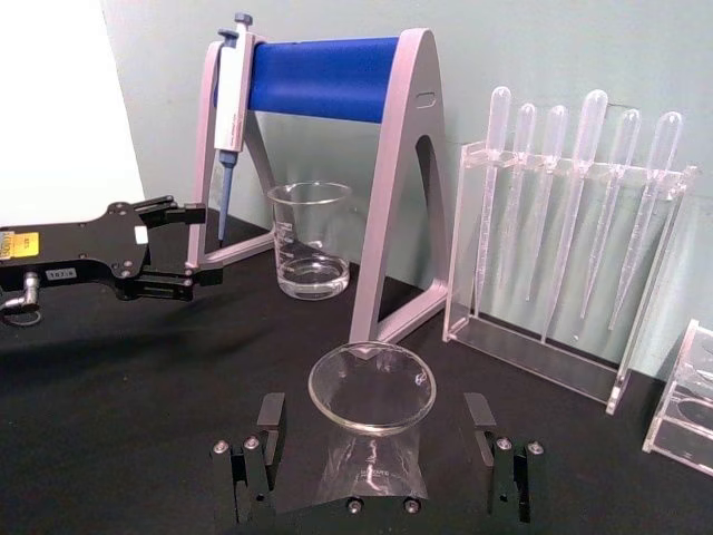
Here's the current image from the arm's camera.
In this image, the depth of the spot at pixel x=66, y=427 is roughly 327 millimetres.
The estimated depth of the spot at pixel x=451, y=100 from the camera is 424 millimetres.
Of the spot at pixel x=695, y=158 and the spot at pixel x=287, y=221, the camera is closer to the spot at pixel x=695, y=158.
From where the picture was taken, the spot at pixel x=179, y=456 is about 301 millimetres away.
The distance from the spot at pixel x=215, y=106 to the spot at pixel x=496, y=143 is 322 millimetres.
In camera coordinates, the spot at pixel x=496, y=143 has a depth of 353 millimetres.
